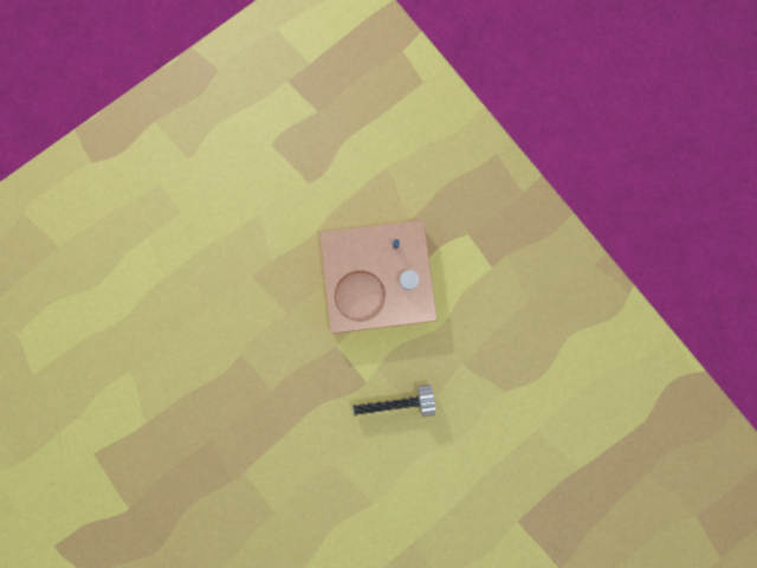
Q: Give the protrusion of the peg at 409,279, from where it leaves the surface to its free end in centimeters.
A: About 1.6 cm
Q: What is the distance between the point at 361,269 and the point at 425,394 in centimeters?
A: About 10.7 cm
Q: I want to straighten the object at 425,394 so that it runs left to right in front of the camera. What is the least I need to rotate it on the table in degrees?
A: About 8°
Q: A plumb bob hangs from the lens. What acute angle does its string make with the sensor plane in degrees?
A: About 84°
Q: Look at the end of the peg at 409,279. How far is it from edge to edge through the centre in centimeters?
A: About 1.4 cm
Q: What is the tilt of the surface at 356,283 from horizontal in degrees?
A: About 0°
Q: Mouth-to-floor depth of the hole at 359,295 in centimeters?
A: About 1.8 cm
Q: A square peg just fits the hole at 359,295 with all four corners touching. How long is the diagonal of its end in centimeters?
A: About 4.0 cm
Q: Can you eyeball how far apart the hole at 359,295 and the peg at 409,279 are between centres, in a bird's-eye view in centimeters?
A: About 3.9 cm
